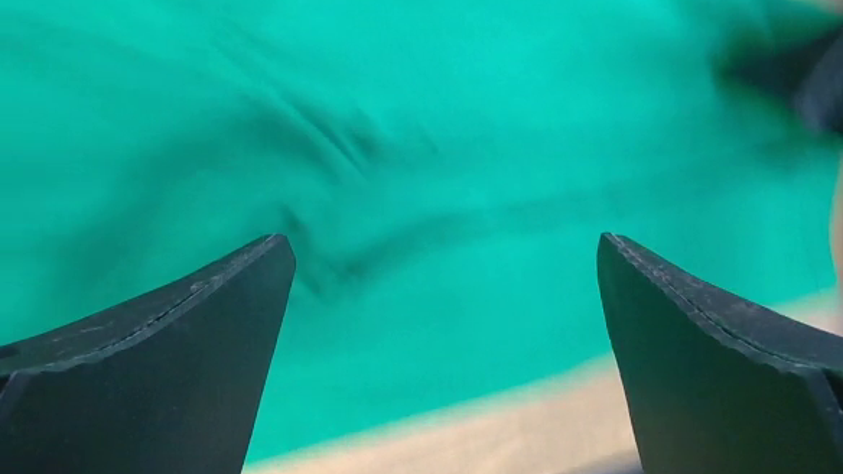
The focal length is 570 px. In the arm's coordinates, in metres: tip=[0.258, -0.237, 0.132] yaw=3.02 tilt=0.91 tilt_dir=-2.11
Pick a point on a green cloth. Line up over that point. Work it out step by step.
Green cloth: pixel (435, 98)
Where the gripper would land: (332, 203)
Gap right in the image ~ 0.050 m
Gap up in the image ~ 0.047 m
Image right, in the arm's axes = (cos(yaw), sin(yaw)) = (cos(3.02), sin(3.02)) = (-0.993, 0.121)
Image up, in the arm's axes = (-sin(yaw), cos(yaw)) = (-0.121, -0.993)
Move = gap right * image right + gap up * image up = 0.050 * (-0.993, 0.121) + 0.047 * (-0.121, -0.993) = (-0.055, -0.041) m
New position = tip + move = (0.258, -0.237) + (-0.055, -0.041) = (0.203, -0.278) m
Length of the move = sqrt((-0.055)**2 + (-0.041)**2) = 0.069 m
Lined up before moving (within 0.02 m)? 0.069 >= 0.02, so no
